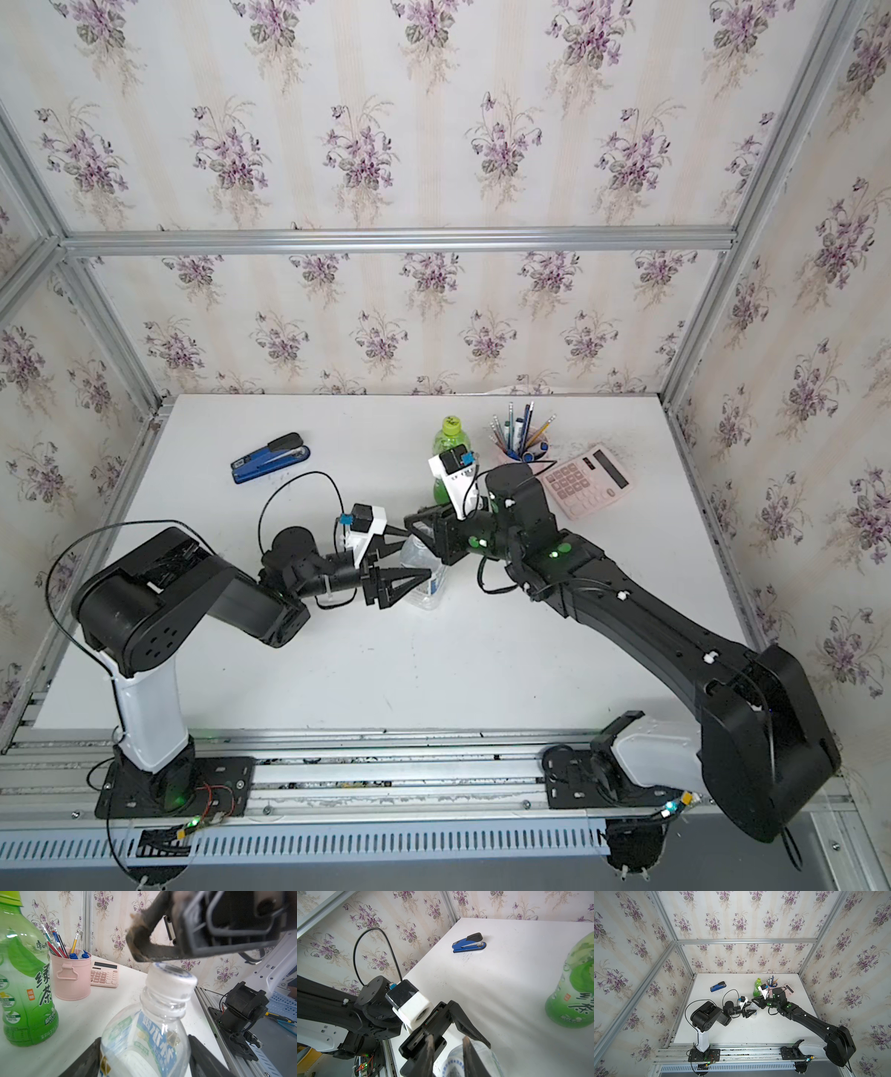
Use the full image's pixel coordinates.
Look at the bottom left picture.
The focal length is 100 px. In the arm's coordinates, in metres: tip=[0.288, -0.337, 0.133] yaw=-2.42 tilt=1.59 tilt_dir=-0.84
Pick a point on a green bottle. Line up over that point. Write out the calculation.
Green bottle: at (24, 971)
Spot straight below the gripper: (146, 1041)
Offset right in the picture ≈ -0.163 m
Offset up in the picture ≈ 0.062 m
Picture right, in the arm's axes = (cos(yaw), sin(yaw)) = (cos(-2.42), sin(-2.42)) = (-0.751, -0.661)
Picture up, in the arm's axes = (-sin(yaw), cos(yaw)) = (0.661, -0.751)
Move = offset right × picture right + offset up × picture up = -0.163 × (-0.751, -0.661) + 0.062 × (0.661, -0.751) = (0.163, 0.061) m
New position = tip + move = (0.288, -0.337) + (0.163, 0.061) = (0.451, -0.276) m
Length of the move = √(0.163² + 0.061²) = 0.174 m
Lined up to begin with (within 0.02 m)? 0.174 ≥ 0.02, so no
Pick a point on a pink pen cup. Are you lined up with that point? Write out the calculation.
Pink pen cup: at (72, 977)
Spot straight below the gripper: (146, 1041)
Offset right in the picture ≈ -0.181 m
Offset up in the picture ≈ 0.180 m
Picture right, in the arm's axes = (cos(yaw), sin(yaw)) = (cos(-2.42), sin(-2.42)) = (-0.751, -0.661)
Picture up, in the arm's axes = (-sin(yaw), cos(yaw)) = (0.661, -0.751)
Move = offset right × picture right + offset up × picture up = -0.181 × (-0.751, -0.661) + 0.180 × (0.661, -0.751) = (0.255, -0.016) m
New position = tip + move = (0.288, -0.337) + (0.255, -0.016) = (0.543, -0.353) m
Length of the move = √(0.255² + (-0.016)²) = 0.256 m
Lined up (within 0.02 m)? 0.256 ≥ 0.02, so no
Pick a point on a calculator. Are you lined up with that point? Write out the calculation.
Calculator: at (104, 974)
Spot straight below the gripper: (146, 1041)
Offset right in the picture ≈ -0.151 m
Offset up in the picture ≈ 0.335 m
Picture right, in the arm's axes = (cos(yaw), sin(yaw)) = (cos(-2.42), sin(-2.42)) = (-0.751, -0.661)
Picture up, in the arm's axes = (-sin(yaw), cos(yaw)) = (0.661, -0.751)
Move = offset right × picture right + offset up × picture up = -0.151 × (-0.751, -0.661) + 0.335 × (0.661, -0.751) = (0.335, -0.152) m
New position = tip + move = (0.288, -0.337) + (0.335, -0.152) = (0.623, -0.489) m
Length of the move = √(0.335² + (-0.152)²) = 0.368 m
Lined up (within 0.02 m)? 0.368 ≥ 0.02, so no
